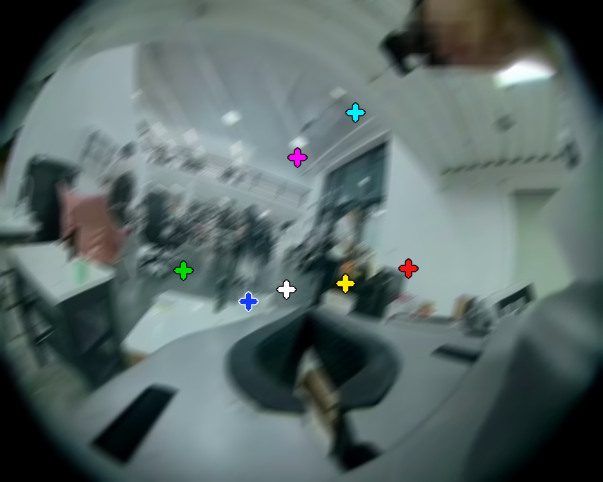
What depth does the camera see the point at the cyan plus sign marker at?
3.35 m.
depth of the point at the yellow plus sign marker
2.92 m.
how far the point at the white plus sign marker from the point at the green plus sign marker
1.84 m.
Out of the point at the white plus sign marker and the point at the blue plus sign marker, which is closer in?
The point at the blue plus sign marker.
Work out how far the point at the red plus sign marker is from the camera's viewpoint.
2.18 m.
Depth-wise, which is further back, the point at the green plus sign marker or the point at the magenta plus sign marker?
The point at the magenta plus sign marker.
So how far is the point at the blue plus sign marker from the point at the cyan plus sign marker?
5.34 m.
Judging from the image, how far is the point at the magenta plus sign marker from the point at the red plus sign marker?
6.53 m.
